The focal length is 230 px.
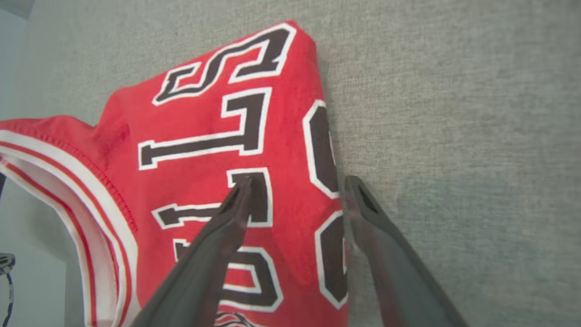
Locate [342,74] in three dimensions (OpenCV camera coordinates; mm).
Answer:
(25, -43, 113)

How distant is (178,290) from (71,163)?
156mm

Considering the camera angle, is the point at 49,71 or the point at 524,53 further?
the point at 49,71

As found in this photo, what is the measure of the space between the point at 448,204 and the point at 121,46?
25.5 cm

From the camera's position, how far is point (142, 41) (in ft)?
0.574

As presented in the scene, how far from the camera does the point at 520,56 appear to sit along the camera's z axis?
8.6cm

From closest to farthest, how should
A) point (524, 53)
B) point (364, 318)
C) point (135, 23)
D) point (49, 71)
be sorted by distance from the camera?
point (524, 53) < point (364, 318) < point (135, 23) < point (49, 71)

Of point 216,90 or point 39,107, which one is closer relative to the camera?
point 216,90

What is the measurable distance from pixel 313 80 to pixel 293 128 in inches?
0.89

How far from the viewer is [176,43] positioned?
159 millimetres

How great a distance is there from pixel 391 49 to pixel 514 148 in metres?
0.064

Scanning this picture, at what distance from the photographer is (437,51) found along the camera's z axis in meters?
0.097

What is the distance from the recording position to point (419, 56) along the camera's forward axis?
10.0 centimetres

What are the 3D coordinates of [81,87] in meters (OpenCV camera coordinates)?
(-0.200, -0.073, 0.210)

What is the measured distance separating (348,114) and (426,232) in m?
0.063

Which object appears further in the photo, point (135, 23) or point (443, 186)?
point (135, 23)

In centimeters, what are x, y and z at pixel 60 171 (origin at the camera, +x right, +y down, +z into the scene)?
(-15.7, 0.6, 14.9)

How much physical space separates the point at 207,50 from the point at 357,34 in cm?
9.4

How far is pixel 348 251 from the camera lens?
112 mm

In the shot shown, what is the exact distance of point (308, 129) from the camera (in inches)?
3.77

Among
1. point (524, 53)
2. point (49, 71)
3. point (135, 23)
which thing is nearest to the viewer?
point (524, 53)

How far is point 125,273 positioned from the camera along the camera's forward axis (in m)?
0.153

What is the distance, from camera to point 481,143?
0.091m
